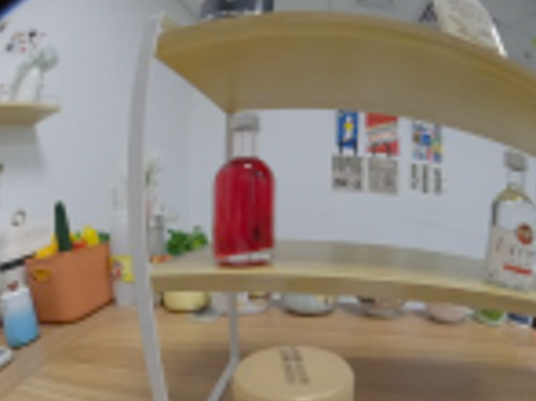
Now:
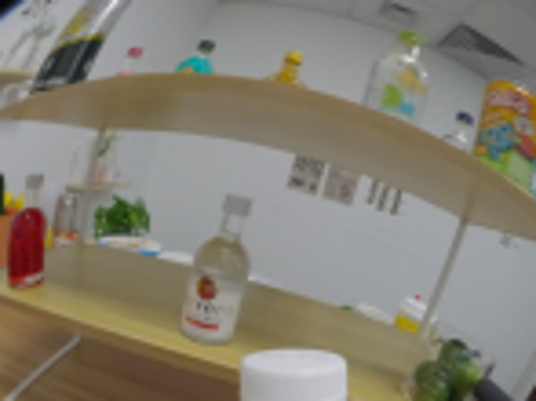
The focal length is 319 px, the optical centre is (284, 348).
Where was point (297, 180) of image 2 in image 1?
[340, 181]
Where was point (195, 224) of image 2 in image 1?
hidden
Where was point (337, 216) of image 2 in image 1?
[388, 208]
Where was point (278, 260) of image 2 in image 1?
hidden
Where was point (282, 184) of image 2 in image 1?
[328, 187]
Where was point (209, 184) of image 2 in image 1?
hidden
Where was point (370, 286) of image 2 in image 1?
hidden
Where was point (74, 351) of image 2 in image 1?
hidden
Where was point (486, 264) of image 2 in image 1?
hidden
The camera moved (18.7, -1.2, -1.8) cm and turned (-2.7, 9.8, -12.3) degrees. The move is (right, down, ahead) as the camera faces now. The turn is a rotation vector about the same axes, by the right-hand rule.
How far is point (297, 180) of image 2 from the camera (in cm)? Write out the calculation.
Same point in image 1: (340, 181)
Lens distortion: too large to triangulate
Depth: about 174.6 cm
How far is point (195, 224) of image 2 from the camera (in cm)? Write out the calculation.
Same point in image 1: hidden, so can't triangulate
Depth: about 188.9 cm
